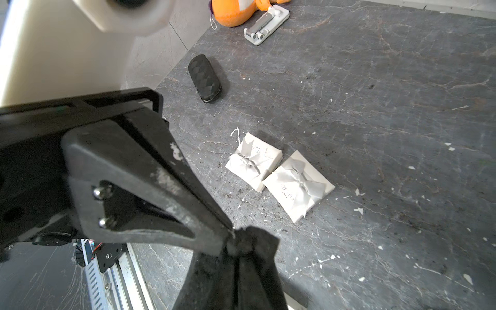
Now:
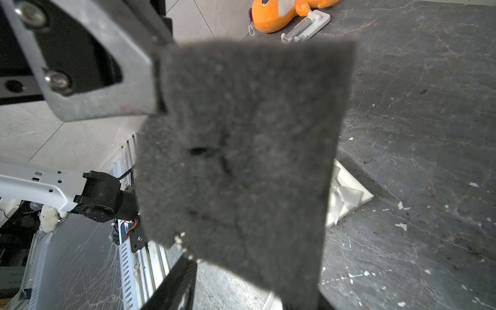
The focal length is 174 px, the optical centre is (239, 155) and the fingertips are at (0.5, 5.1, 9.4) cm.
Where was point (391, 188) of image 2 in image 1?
[349, 177]
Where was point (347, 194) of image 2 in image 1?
[312, 187]
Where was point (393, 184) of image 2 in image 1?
[351, 173]
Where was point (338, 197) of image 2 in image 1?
[305, 191]
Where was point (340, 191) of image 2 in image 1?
[306, 185]
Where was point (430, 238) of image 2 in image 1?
[381, 218]
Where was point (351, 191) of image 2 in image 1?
[315, 184]
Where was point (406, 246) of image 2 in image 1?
[363, 227]
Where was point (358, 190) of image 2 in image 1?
[321, 182]
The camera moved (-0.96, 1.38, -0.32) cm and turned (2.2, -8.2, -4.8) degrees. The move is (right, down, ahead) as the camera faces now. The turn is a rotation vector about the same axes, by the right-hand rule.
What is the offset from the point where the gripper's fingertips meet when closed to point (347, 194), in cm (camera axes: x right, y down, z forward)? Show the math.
Same point in image 1: (312, 187)
Lens distortion: small, but non-square pixels can throw off triangulation
Estimated depth ≈ 22.8 cm
Right of the camera ≈ 14.2 cm
Down from the camera ≈ 4.8 cm
From the fingertips = (right, down, depth) − fingertips = (14.2, 4.8, 22.8) − (0.5, 5.1, 9.4) = (13.7, -0.3, 13.4) cm
Between the fingers? no
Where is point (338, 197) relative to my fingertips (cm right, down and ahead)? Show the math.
Same point in image 1: (305, 191)
Lens distortion: small
With the camera's turn undone = (305, 191) rotated by (-2.2, 8.2, 4.8) degrees = (332, 208)
Disparity in y = 208 − 197 = 11 px
Pixels from centre = 208 − 155 = 53 px
Depth = (focal length × move down − pixels from centre × move ahead) / disparity = (174 × 1.38 − 53 × (-0.32)) / 11 = (240.12 − (-16.96)) / 11 = 257.08 / 11 = 23.4 cm
Right of the camera ≈ 13.5 cm
Down from the camera ≈ 5.3 cm
From the fingertips = (right, down, depth) − fingertips = (13.5, 5.3, 23.4) − (0.5, 5.1, 9.4) = (13.0, 0.2, 14.0) cm
Between the fingers? no
